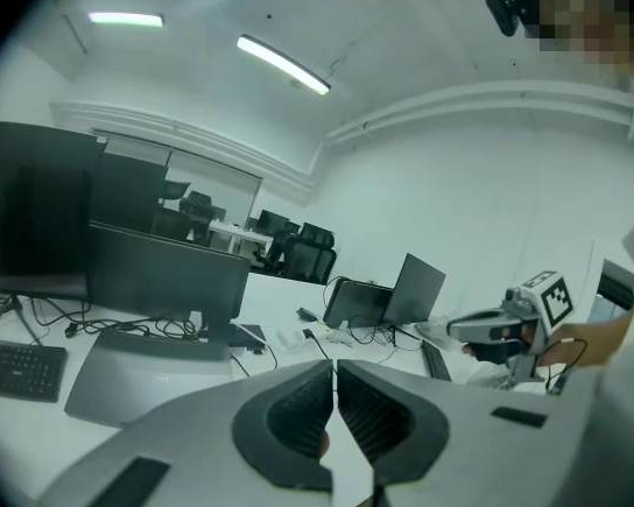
Input: Is point column 296, row 167 more distant from the camera than 480 cm? True or false?
Output: False.
Input: How far off is point column 416, row 269 from whoever took this picture?
Output: The depth is 79 cm.
Input: Depth estimate for point column 233, row 222, please.
Output: Point column 233, row 222 sits about 348 cm away.
